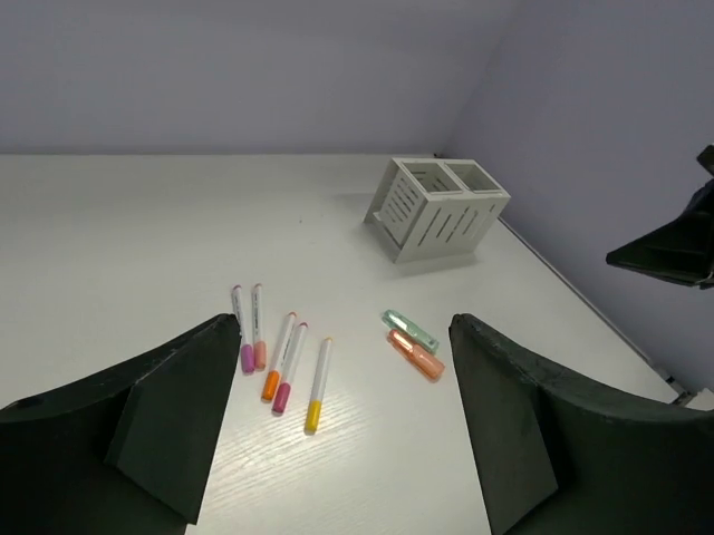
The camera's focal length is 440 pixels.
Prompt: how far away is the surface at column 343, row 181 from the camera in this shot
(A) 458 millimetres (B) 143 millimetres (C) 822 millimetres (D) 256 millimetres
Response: (C)

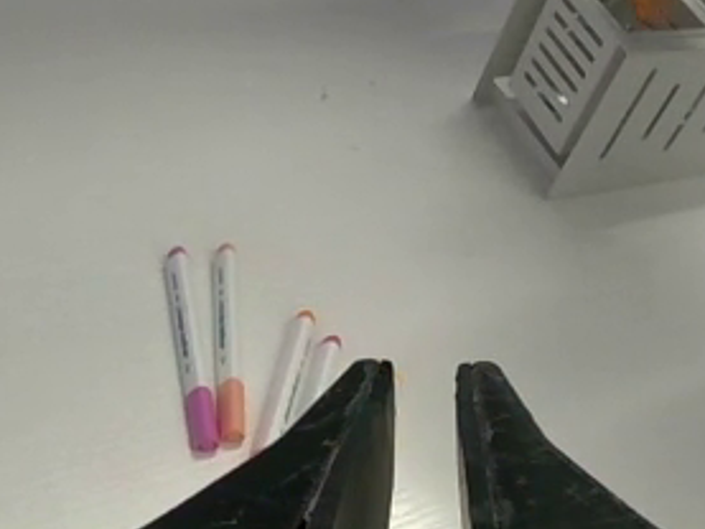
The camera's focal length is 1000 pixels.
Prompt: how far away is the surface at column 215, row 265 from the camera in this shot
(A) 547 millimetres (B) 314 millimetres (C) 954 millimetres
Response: (A)

